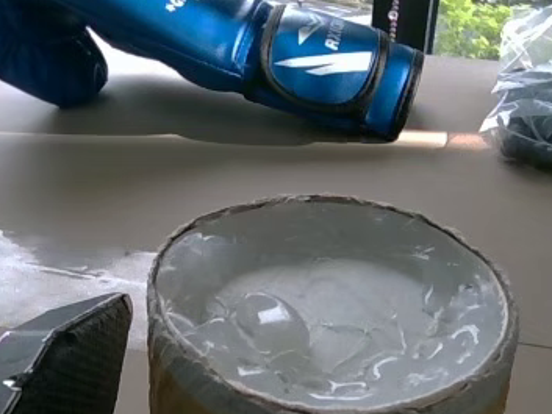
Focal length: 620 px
Estimate the distance between the camera and the surface at (294, 17).
Options: 0.752 meters | 0.371 meters

0.371 meters

Estimate the distance between the camera and the surface at (410, 22).
Options: 0.606 meters | 0.863 meters

0.606 meters

Estimate the distance between the camera and the surface at (261, 178).
Options: 0.205 meters | 0.310 meters

0.310 meters

